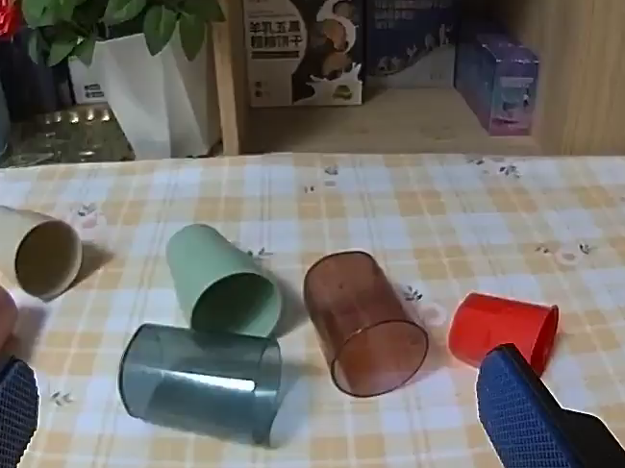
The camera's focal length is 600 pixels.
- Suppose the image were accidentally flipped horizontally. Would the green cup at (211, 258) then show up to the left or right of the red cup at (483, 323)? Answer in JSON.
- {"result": "right"}
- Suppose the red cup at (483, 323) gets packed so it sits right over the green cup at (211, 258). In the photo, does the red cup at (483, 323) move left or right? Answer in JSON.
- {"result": "left"}
